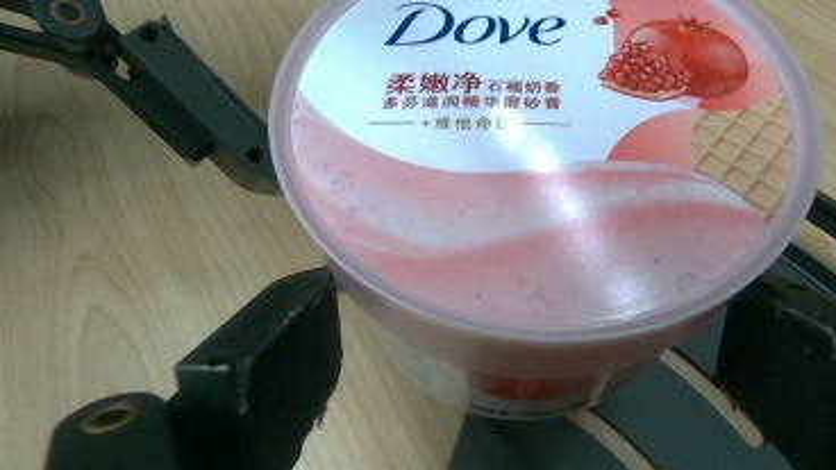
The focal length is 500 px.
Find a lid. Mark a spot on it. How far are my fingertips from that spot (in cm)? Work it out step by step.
Where the fingertips would meet: at (519, 300), depth ~ 11.2 cm
Lid: at (546, 155), depth ~ 7.1 cm
Forward = object depth - fingertip depth = 7.1 - 11.2 = -4.1 cm
Right of the fingertips ~ 0.1 cm
Down from the fingertips ~ -2.3 cm
Total distance = sqrt(forward**2 + right**2 + down**2) = sqrt((-4.1)**2 + 0.1**2 + (-2.3)**2) = 4.7 cm
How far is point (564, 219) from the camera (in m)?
0.067
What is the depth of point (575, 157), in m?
0.071
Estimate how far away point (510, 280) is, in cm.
6.3
